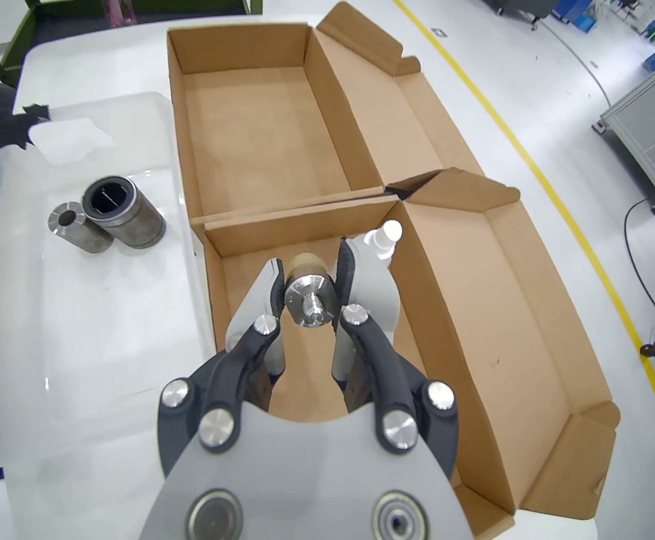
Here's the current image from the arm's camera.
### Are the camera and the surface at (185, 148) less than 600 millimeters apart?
yes

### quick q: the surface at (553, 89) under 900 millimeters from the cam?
no

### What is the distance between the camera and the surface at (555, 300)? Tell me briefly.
Depth: 332 millimeters.

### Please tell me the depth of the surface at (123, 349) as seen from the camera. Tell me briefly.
About 246 millimeters from the camera.

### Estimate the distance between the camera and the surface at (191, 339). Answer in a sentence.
That's 259 millimeters.

